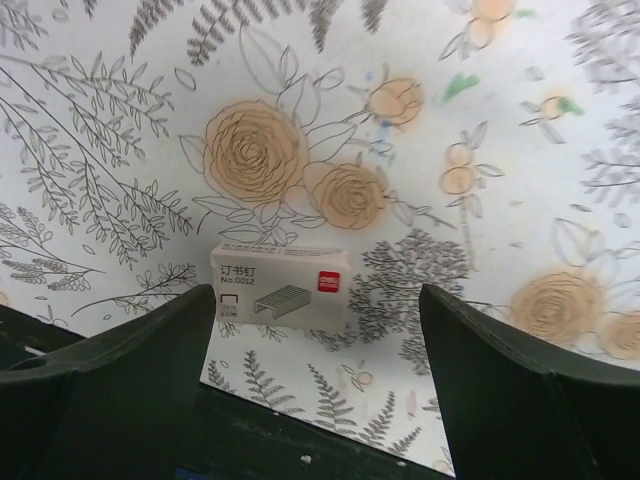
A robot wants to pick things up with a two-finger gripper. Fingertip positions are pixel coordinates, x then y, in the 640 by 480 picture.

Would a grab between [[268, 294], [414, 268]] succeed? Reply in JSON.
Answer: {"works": false, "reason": "finger_hits_object"}

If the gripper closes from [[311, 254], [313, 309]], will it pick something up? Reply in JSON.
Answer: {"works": false, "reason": "too_narrow"}

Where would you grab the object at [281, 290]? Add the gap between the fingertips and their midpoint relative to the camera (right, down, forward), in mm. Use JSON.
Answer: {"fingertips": [[282, 217], [282, 333]], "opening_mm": 54, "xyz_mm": [-16, 15, 167]}

